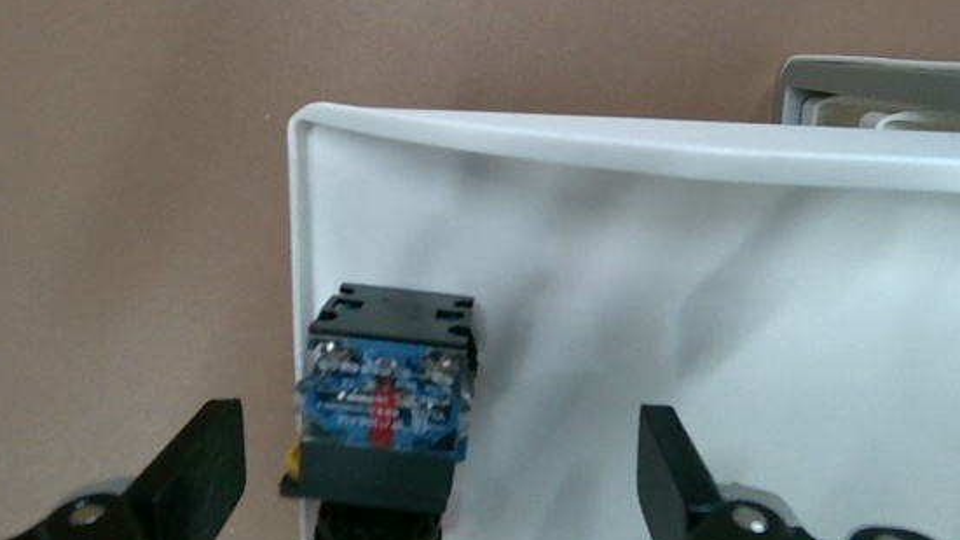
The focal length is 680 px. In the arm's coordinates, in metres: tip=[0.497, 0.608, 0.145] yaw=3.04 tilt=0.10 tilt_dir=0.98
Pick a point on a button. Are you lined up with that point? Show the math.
Button: at (388, 395)
Spot straight below the gripper: (446, 421)
Gap right in the picture ≈ -0.010 m
Gap up in the picture ≈ 0.018 m
Picture right, in the arm's axes = (cos(yaw), sin(yaw)) = (cos(3.04), sin(3.04)) = (-0.995, 0.101)
Picture up, in the arm's axes = (-sin(yaw), cos(yaw)) = (-0.101, -0.995)
Move = gap right · picture right + gap up · picture up = -0.010 · (-0.995, 0.101) + 0.018 · (-0.101, -0.995) = (0.008, -0.019) m
Goal = tip + move = (0.497, 0.608) + (0.008, -0.019) = (0.505, 0.589) m
Length of the move = √(0.008² + (-0.019)²) = 0.021 m
Lined up (within 0.02 m)? 0.021 ≥ 0.02, so no
